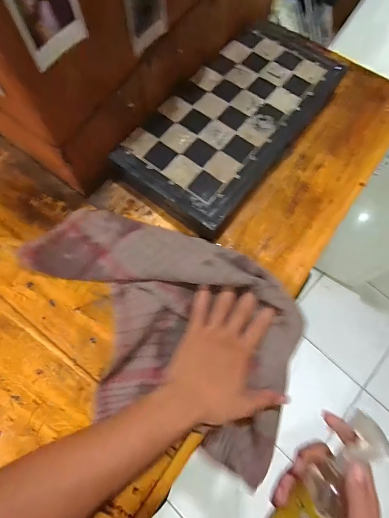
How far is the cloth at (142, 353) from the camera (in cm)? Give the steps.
Edge pixels: (19, 255), (287, 373)
True span ≈ 40.4 cm
Span in the image = √((287 - 19)² + (373 - 255)²) = 293 px
Focal length ≈ 300 px
Distance from the camera = focal length × true span / span in the image = 300 × 40.4 / 293 = 41.4 cm
